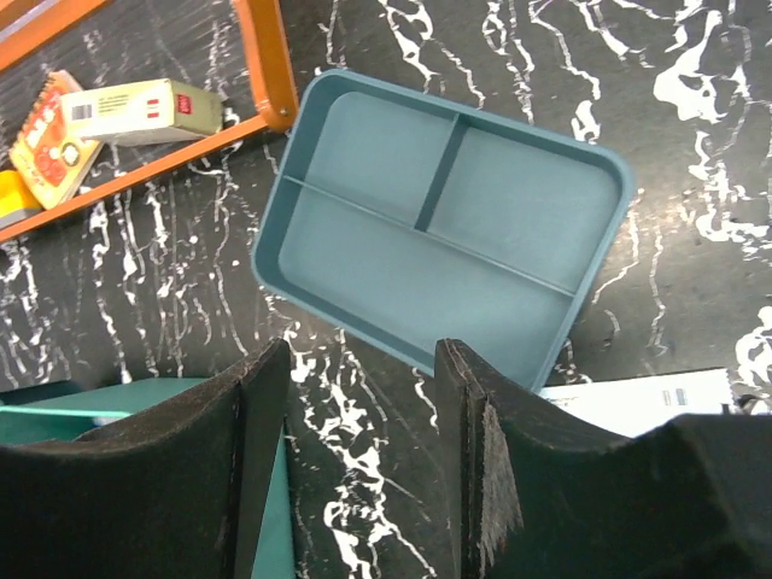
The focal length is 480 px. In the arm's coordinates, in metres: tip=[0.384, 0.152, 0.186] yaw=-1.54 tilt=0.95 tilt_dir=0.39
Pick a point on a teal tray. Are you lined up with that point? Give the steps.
Teal tray: at (427, 217)
Going straight down, the gripper lands at: (483, 317)
Error right in the picture: about -0.035 m
Error up in the picture: about 0.065 m
Picture right, in the arm's axes = (cos(yaw), sin(yaw)) = (cos(-1.54), sin(-1.54)) = (0.031, -1.000)
Picture up, in the arm's axes = (-sin(yaw), cos(yaw)) = (1.000, 0.031)
Move = error right * picture right + error up * picture up = -0.035 * (0.031, -1.000) + 0.065 * (1.000, 0.031) = (0.064, 0.037) m
Target = tip + move = (0.384, 0.152) + (0.064, 0.037) = (0.448, 0.189) m
Distance to move = sqrt(0.064^2 + 0.037^2) = 0.074 m
Lined up (within 0.02 m)? 0.074 >= 0.02, so no
